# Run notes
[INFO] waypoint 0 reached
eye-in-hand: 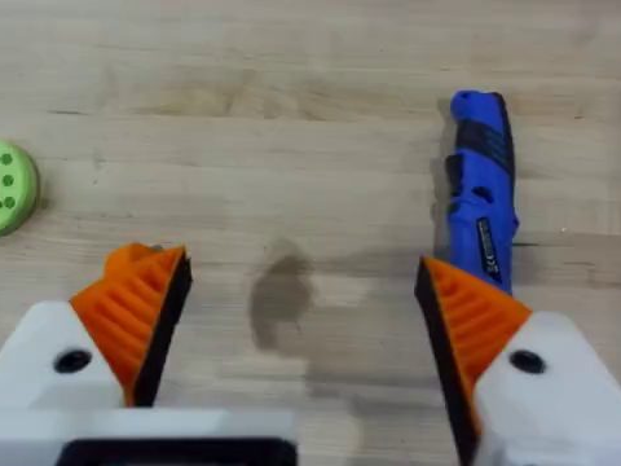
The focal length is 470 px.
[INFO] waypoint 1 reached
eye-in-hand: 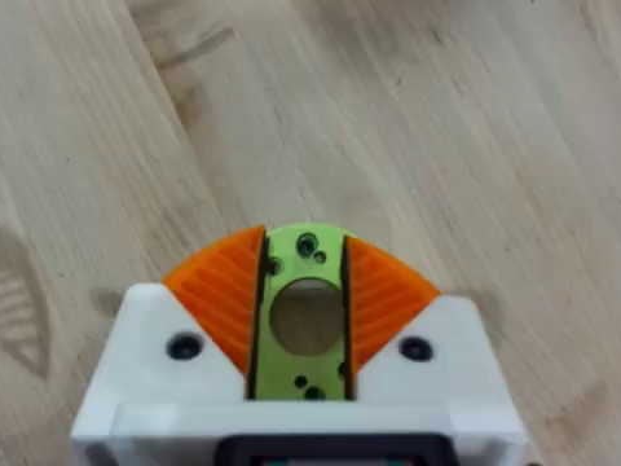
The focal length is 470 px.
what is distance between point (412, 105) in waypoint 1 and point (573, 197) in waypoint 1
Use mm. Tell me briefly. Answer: Around 99 mm.
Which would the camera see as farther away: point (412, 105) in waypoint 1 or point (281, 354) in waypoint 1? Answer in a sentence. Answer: That would be point (412, 105) in waypoint 1.
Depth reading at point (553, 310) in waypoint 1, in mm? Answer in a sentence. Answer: I'd say 245 mm.
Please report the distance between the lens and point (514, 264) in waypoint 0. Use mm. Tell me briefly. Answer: Somewhere near 411 mm.
